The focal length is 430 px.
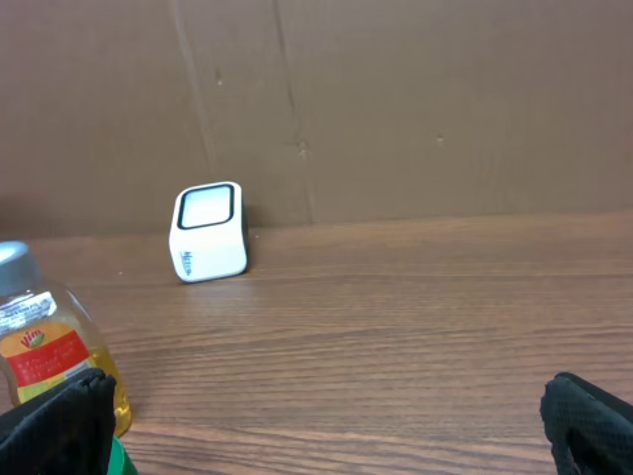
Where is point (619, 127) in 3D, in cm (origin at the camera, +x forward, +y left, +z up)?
(50.4, -37.4, 13.6)

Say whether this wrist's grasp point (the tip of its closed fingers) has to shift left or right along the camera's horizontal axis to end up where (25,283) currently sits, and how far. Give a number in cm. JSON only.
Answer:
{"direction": "left", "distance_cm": 19.3}

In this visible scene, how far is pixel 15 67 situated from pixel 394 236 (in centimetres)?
62.7

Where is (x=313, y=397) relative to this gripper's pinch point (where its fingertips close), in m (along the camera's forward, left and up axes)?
(0.244, 0.007, -0.092)

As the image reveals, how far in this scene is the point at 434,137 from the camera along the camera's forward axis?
564 mm

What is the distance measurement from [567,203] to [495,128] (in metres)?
0.146

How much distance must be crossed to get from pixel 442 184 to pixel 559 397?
1.736 feet

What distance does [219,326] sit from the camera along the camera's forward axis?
45.0cm

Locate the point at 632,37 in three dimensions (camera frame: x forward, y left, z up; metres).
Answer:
(0.461, -0.359, 0.227)

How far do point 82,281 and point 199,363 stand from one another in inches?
11.61

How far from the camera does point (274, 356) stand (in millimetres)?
392

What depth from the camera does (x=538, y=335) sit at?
0.359m

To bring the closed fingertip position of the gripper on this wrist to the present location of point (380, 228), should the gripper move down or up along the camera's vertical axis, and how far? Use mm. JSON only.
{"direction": "up", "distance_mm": 47}

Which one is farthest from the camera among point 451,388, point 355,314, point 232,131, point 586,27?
point 232,131

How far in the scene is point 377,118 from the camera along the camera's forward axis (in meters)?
0.570

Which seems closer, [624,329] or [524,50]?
[624,329]

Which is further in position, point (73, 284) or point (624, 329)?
point (73, 284)

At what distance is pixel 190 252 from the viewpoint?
52.6 cm

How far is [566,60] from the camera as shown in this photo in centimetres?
48.6

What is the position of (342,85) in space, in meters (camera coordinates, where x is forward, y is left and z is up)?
(0.562, -0.035, 0.201)

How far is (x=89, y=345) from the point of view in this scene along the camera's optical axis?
1.036 feet

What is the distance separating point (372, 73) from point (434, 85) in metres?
0.081

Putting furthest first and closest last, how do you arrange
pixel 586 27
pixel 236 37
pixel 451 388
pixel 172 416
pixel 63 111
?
1. pixel 63 111
2. pixel 236 37
3. pixel 586 27
4. pixel 172 416
5. pixel 451 388

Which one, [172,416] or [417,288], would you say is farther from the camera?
[417,288]

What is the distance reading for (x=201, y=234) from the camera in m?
0.528

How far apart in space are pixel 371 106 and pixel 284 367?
35.9cm

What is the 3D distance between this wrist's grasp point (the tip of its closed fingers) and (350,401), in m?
0.254
